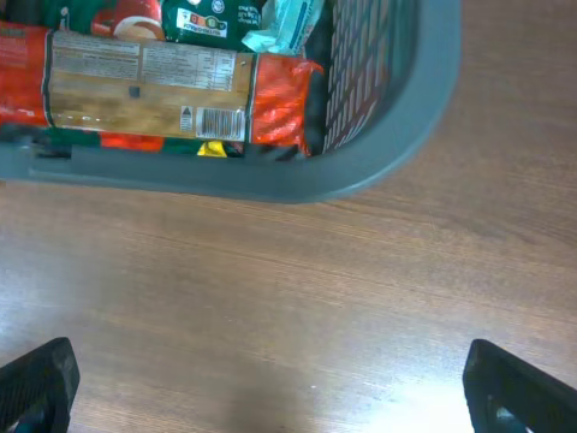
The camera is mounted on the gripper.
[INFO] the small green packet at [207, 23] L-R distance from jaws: Left by 6 cm
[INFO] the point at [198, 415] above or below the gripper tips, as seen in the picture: Below
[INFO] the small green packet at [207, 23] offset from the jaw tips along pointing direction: 33 cm
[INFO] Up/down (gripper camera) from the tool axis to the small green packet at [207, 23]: Up
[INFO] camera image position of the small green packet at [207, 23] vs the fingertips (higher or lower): Higher
